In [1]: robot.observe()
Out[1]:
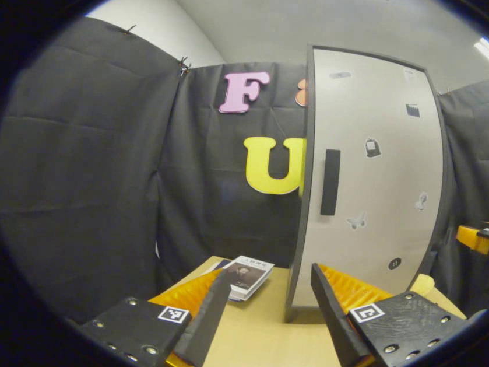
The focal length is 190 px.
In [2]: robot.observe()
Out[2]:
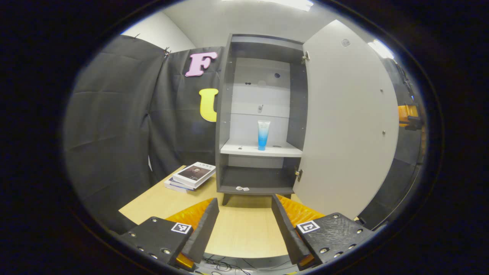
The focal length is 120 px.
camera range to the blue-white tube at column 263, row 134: 52cm
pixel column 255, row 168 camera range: 78cm
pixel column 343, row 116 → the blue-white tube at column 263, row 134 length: 33cm
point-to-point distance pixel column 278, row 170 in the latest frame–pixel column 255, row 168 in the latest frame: 16cm
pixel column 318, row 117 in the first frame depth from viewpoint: 36cm
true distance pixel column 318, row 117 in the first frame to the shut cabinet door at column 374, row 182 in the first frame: 21cm
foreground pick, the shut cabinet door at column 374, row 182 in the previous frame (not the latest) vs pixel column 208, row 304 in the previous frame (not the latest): Pixel column 208, row 304 in the previous frame (not the latest)
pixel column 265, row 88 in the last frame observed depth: 74cm
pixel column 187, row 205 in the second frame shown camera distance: 52cm
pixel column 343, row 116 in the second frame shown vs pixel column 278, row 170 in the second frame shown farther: Pixel column 278, row 170 in the second frame shown
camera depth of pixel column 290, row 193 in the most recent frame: 51cm
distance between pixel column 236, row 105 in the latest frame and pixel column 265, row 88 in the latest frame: 23cm
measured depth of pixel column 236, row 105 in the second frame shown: 76cm
